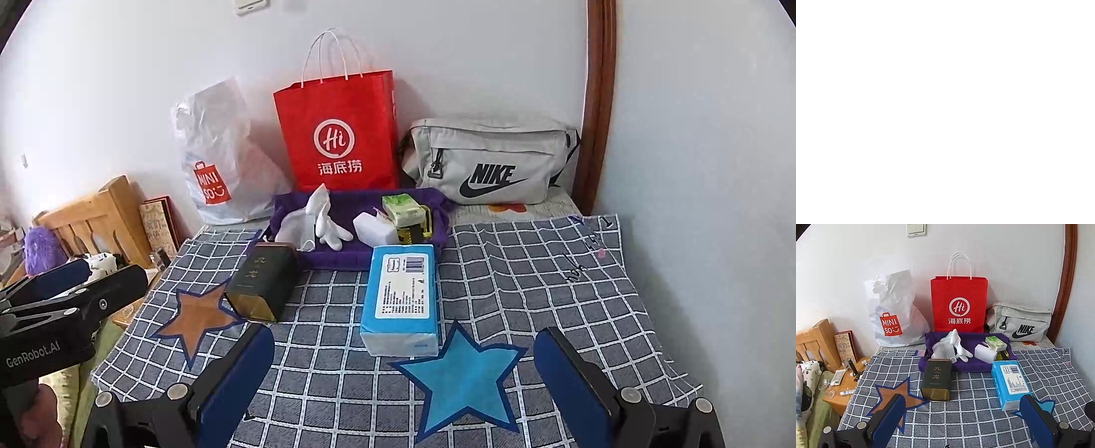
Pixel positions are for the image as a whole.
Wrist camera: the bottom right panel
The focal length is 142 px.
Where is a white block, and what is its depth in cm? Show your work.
Pixel: (985, 353)
Opposite edges: (974, 349), (995, 358)
Span in pixels = sqrt((995 - 974)^2 + (358 - 349)^2) = 23 px
Actual span: about 8.5 cm
Depth = focal length * actual span / span in pixels = 142 * 8.5 / 23 = 52.5 cm
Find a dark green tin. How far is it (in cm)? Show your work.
Pixel: (937, 378)
Opposite edges: (922, 379), (951, 380)
Span in pixels = sqrt((951 - 922)^2 + (380 - 379)^2) = 29 px
Actual span: about 8.1 cm
Depth = focal length * actual span / span in pixels = 142 * 8.1 / 29 = 39.7 cm
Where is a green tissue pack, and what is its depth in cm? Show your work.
Pixel: (995, 343)
Opposite edges: (985, 337), (1004, 350)
Span in pixels = sqrt((1004 - 985)^2 + (350 - 337)^2) = 23 px
Actual span: about 8.7 cm
Depth = focal length * actual span / span in pixels = 142 * 8.7 / 23 = 53.7 cm
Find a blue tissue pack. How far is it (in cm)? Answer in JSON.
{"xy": [1010, 382], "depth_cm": 39.0}
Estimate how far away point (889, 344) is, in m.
0.57
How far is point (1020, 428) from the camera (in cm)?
33.1
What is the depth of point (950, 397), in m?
0.41
